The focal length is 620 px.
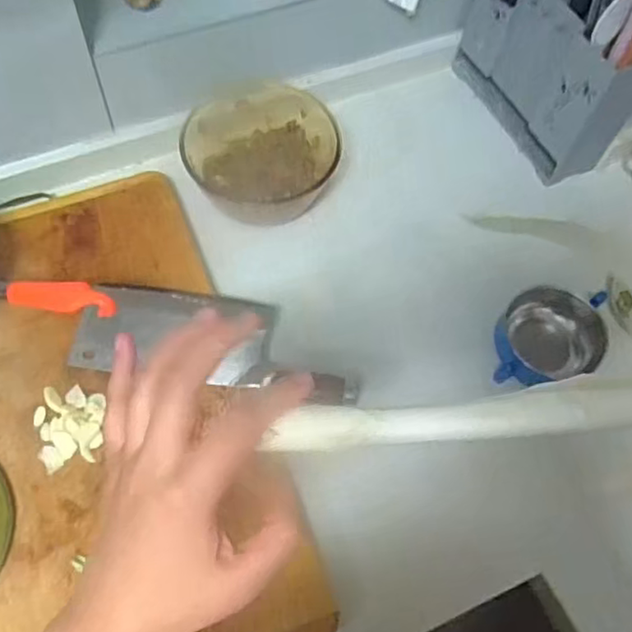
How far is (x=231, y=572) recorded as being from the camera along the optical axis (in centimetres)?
26.5

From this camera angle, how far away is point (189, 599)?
0.263 metres

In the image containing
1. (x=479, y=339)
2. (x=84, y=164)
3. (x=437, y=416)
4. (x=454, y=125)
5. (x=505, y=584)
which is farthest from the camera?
(x=454, y=125)

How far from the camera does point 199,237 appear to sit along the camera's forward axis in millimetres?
757

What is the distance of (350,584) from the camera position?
62.7 cm

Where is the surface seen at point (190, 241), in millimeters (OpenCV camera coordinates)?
(-152, -90, 740)

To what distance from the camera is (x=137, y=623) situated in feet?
0.865

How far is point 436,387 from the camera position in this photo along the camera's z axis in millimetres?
685

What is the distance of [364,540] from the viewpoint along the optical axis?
630mm

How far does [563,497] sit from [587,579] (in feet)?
0.252

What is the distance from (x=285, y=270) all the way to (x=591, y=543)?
1.384 feet

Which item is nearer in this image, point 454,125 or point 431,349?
point 431,349

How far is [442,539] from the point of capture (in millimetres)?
629

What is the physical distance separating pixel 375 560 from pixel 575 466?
8.35 inches

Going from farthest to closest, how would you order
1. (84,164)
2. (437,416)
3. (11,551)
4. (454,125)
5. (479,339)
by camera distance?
(454,125), (84,164), (479,339), (11,551), (437,416)

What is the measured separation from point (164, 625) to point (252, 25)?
0.943 meters

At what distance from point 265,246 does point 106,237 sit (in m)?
0.189

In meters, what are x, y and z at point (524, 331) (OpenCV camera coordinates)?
(0.225, 0.017, 0.690)

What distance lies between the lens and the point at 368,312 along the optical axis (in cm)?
72.3

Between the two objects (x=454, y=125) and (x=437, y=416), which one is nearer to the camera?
(x=437, y=416)

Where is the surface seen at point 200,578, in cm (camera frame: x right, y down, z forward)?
(-4.9, 11.1, 26.2)

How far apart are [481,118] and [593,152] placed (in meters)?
0.170

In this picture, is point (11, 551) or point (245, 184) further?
point (245, 184)
